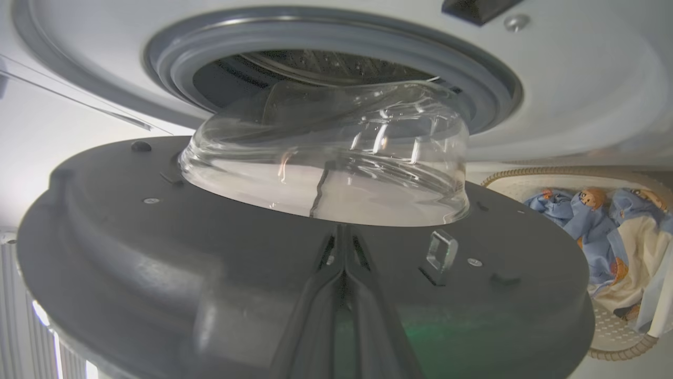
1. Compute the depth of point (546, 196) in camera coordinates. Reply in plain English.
That's 42.0 cm.
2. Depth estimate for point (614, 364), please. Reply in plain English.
About 36.1 cm.
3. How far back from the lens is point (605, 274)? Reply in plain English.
I'd say 34.7 cm.
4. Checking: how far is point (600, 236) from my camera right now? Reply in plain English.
Looks like 36.9 cm.
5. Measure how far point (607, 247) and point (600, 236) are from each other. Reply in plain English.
Straight line: 2.1 cm.
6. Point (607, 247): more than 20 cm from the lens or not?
yes
